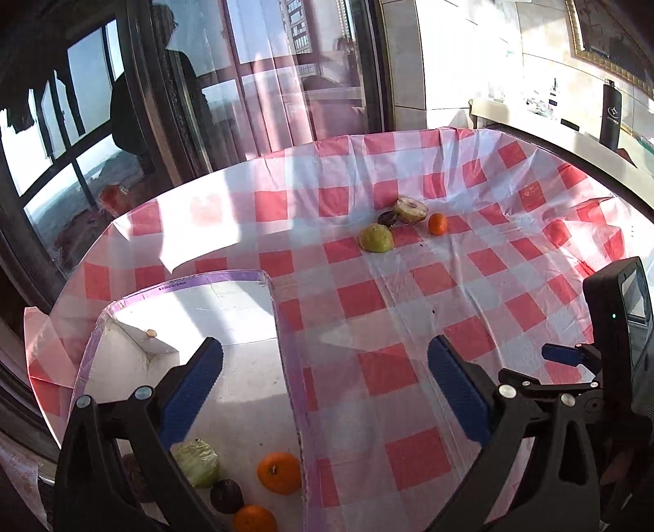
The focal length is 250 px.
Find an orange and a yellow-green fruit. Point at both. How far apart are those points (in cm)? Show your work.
Orange: at (278, 472), depth ~ 16.7 cm
Yellow-green fruit: at (375, 239), depth ~ 40.6 cm
Offset across the image ~ 26.1 cm
Depth offset = 40.6 - 16.7 = 23.9 cm
Total distance = sqrt(offset across the image**2 + depth offset**2) = sqrt(26.1**2 + 23.9**2) = 35.4 cm
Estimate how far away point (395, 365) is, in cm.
26.9
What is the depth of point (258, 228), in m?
0.427
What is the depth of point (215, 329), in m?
0.295
